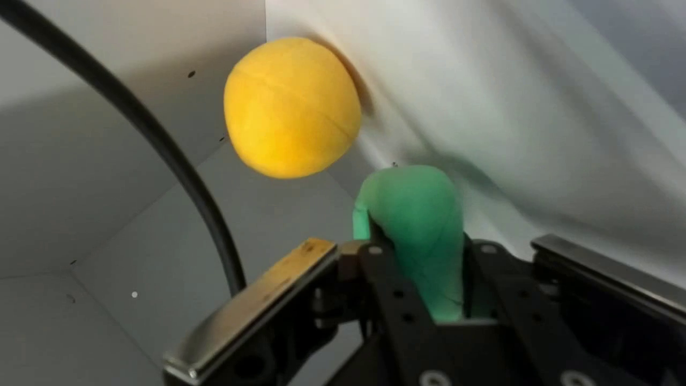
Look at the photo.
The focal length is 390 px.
Which is at a greater distance from the camera, pixel x=515, y=54 or pixel x=74, y=126? Tell me briefly.
Probably pixel x=74, y=126.
Which is farther away in this picture, pixel x=478, y=288 or pixel x=450, y=341? Tell me briefly.
I think pixel x=478, y=288.
Depth of pixel x=492, y=218 from the viewer? Roughly is fine. Tell me briefly.
About 19 cm from the camera.
Would pixel x=664, y=220 be farther from the viewpoint than pixel x=259, y=76? Write 1 for yes and 0 for no.
0
Find the distance between pixel x=664, y=220 and pixel x=259, y=76. Roughly is fine. Tell me briefly.
Around 15 cm, point to point.
Distance between pixel x=515, y=54 and pixel x=74, y=126 please
Roughly is fine. Tell me briefly.
I get 18 cm.
